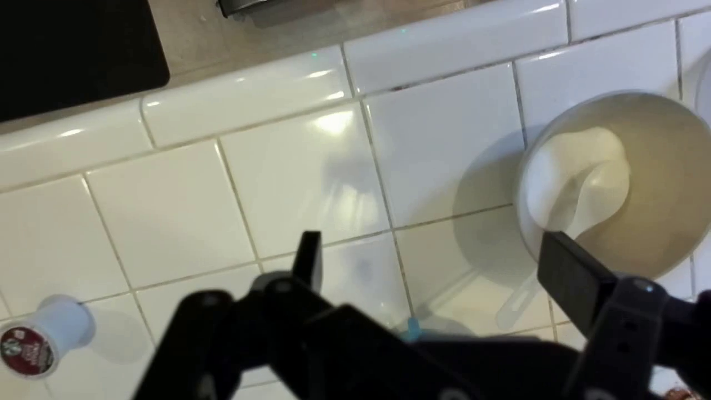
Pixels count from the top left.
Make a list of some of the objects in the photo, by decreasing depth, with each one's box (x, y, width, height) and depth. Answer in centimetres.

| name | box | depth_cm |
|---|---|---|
| black flat panel | [0, 0, 169, 121] | 121.2 |
| white coffee pod | [0, 296, 95, 83] | 31.1 |
| white plastic spoon | [497, 159, 133, 170] | 28.8 |
| beige bowl | [515, 92, 196, 186] | 27.0 |

